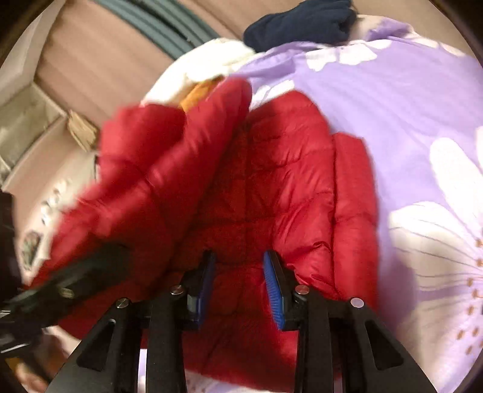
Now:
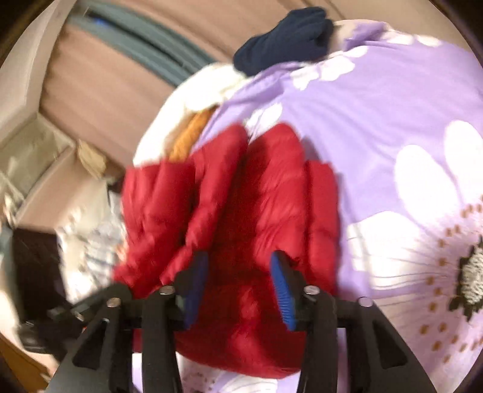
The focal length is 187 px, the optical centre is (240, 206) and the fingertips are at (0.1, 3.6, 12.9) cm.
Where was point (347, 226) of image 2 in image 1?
[387, 212]
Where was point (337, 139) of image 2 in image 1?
[365, 120]
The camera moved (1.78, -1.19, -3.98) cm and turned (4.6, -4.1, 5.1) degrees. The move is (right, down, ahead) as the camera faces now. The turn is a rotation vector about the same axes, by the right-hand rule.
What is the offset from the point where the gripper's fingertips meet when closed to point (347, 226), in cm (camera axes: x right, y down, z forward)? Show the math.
Match in image 1: (387, 212)
Lens distortion: too large to triangulate
Depth by eye ≈ 12.9 cm
Right of the camera ≈ 8.4 cm
Down from the camera ≈ 1.6 cm
From the fingertips = (right, down, depth) - fingertips = (8.4, 1.6, 12.9) - (0.1, 3.6, 12.9) = (8.3, -2.0, 0.0) cm
Between the fingers? no
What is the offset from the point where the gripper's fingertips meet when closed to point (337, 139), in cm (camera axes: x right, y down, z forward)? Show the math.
Match in image 1: (365, 120)
Lens distortion: too large to triangulate
Depth by eye ≈ 17.8 cm
Right of the camera ≈ 10.9 cm
Down from the camera ≈ -7.4 cm
From the fingertips = (right, down, depth) - fingertips = (10.9, -7.4, 17.8) - (0.1, 3.6, 12.9) = (10.8, -11.0, 4.9) cm
Between the fingers? no
